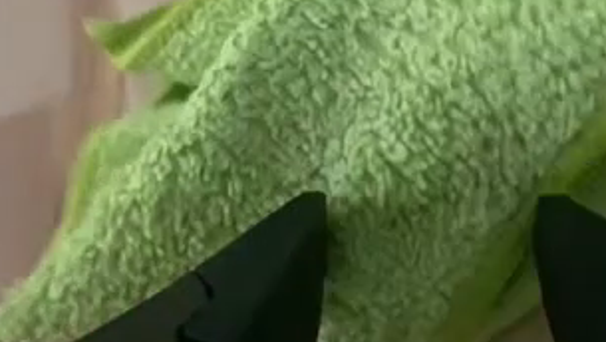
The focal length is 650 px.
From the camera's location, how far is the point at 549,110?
94 millimetres

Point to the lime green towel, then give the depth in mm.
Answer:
(422, 110), 98 mm

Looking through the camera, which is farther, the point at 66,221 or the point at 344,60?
the point at 66,221

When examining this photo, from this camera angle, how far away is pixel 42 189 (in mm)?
166

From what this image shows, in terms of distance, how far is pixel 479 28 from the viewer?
0.316 ft

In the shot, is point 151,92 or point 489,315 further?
point 151,92

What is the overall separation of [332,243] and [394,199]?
13 millimetres

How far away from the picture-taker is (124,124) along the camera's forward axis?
149 mm

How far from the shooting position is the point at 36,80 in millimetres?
176

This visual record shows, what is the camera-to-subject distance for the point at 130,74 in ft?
0.548

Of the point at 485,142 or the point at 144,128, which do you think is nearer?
the point at 485,142

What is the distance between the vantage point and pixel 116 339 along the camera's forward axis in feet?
0.209

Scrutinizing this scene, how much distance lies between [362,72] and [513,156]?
28mm

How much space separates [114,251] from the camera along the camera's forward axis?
0.116m

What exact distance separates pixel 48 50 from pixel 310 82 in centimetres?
10.0

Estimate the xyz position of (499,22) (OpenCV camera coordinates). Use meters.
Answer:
(0.030, -0.023, 0.095)

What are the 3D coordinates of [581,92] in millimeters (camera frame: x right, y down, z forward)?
(42, -12, 93)

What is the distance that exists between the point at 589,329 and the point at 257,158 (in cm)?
5.8
